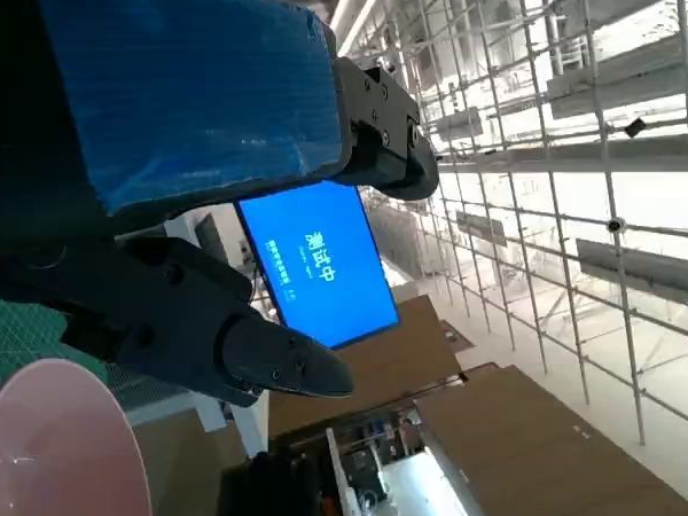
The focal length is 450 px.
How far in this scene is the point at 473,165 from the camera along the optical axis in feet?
14.827

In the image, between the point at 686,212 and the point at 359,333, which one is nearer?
the point at 359,333

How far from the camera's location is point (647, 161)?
2.530 meters

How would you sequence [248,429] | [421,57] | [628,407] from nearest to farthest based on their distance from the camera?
[248,429]
[628,407]
[421,57]

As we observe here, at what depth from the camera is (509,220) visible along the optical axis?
4424 millimetres

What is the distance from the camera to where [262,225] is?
1347 mm

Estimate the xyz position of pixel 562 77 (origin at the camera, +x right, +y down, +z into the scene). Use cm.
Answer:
(152.8, -126.3, 309.1)

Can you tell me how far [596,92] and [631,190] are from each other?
67.5 cm

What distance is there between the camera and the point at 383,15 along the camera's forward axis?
5.144 meters

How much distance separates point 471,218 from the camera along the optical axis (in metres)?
4.956

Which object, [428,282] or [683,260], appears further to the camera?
[428,282]

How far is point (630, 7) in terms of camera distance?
2.434 metres

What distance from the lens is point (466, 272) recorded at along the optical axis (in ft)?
17.427

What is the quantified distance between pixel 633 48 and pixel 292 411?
3424 mm

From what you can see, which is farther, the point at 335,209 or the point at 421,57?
the point at 421,57

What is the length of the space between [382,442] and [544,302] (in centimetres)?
199.6

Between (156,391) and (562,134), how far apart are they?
123.38 inches

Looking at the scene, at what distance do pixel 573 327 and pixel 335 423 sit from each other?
2.175m

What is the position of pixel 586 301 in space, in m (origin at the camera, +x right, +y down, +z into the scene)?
(2.034, 0.360, 3.719)

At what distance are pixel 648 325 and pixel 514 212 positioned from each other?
5.082 ft

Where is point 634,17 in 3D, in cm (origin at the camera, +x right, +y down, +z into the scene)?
(162.9, -134.6, 246.3)

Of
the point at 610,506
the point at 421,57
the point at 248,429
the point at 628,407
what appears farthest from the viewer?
the point at 421,57

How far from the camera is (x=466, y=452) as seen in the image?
294.3 centimetres
